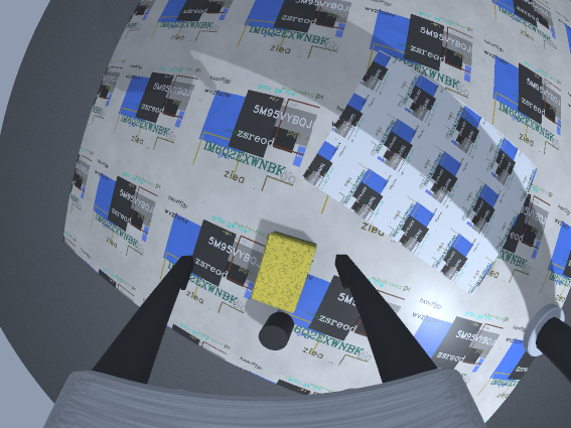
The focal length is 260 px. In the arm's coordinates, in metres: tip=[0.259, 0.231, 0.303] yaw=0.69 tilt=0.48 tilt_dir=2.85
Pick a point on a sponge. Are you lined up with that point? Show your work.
Sponge: pixel (283, 271)
Where the gripper would land: (311, 218)
Error right in the picture ≈ -0.031 m
Error up in the picture ≈ -0.063 m
Picture right, in the arm's axes = (cos(yaw), sin(yaw)) = (cos(0.69), sin(0.69)) = (0.771, 0.637)
Picture up, in the arm's axes = (-sin(yaw), cos(yaw)) = (-0.637, 0.771)
Move = error right × picture right + error up × picture up = -0.031 × (0.771, 0.637) + (-0.063) × (-0.637, 0.771) = (0.016, -0.068) m
New position = tip + move = (0.259, 0.231) + (0.016, -0.068) = (0.275, 0.163) m
Distance to move = √(0.016² + (-0.068)²) = 0.070 m
Lined up (within 0.02 m)? 0.070 ≥ 0.02, so no
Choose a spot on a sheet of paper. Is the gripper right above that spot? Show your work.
Sheet of paper: pixel (424, 171)
Where the gripper would land: (311, 218)
Error right in the picture ≈ 0.148 m
Error up in the picture ≈ 0.057 m
Picture right, in the arm's axes = (cos(yaw), sin(yaw)) = (cos(0.69), sin(0.69)) = (0.771, 0.637)
Picture up, in the arm's axes = (-sin(yaw), cos(yaw)) = (-0.637, 0.771)
Move = error right × picture right + error up × picture up = 0.148 × (0.771, 0.637) + 0.057 × (-0.637, 0.771) = (0.078, 0.138) m
New position = tip + move = (0.259, 0.231) + (0.078, 0.138) = (0.337, 0.369) m
Distance to move = √(0.078² + 0.138²) = 0.159 m
Lined up (within 0.02 m)? 0.159 ≥ 0.02, so no
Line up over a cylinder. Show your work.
Cylinder: pixel (276, 331)
Where the gripper would land: (311, 218)
Error right in the picture ≈ -0.036 m
Error up in the picture ≈ -0.140 m
Picture right, in the arm's axes = (cos(yaw), sin(yaw)) = (cos(0.69), sin(0.69)) = (0.771, 0.637)
Picture up, in the arm's axes = (-sin(yaw), cos(yaw)) = (-0.637, 0.771)
Move = error right × picture right + error up × picture up = -0.036 × (0.771, 0.637) + (-0.140) × (-0.637, 0.771) = (0.061, -0.131) m
New position = tip + move = (0.259, 0.231) + (0.061, -0.131) = (0.320, 0.100) m
Distance to move = √(0.061² + (-0.131)²) = 0.145 m
Lined up before moving (within 0.02 m)? 0.145 ≥ 0.02, so no
